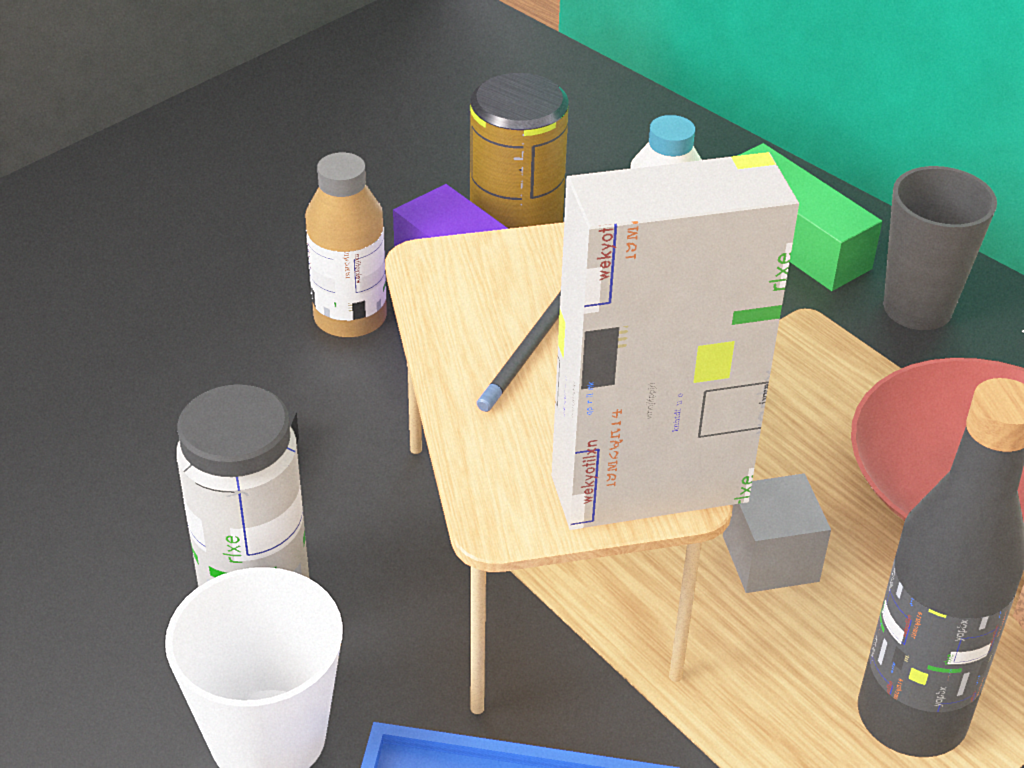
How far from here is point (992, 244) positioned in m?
1.423

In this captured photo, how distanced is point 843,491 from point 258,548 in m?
0.369

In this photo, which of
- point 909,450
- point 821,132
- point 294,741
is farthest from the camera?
point 821,132

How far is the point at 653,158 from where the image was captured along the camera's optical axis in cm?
111.8

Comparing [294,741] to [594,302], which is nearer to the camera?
[594,302]

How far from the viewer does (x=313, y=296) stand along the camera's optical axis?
111.3 centimetres

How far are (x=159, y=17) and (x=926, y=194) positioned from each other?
591mm

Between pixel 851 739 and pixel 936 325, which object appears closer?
pixel 851 739

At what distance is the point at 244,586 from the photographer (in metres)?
0.857

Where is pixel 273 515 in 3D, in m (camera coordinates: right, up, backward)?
(-0.123, -0.068, -0.857)

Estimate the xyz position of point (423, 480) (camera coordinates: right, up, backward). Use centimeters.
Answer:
(-5.4, -5.9, -102.2)

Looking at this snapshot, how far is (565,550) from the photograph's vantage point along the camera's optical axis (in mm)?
786

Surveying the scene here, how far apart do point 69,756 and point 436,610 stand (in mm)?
214

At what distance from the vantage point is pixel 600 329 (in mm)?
711

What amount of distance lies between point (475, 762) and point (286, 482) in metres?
0.177

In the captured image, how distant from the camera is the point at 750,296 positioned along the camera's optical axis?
2.354ft

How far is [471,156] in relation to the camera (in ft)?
3.738

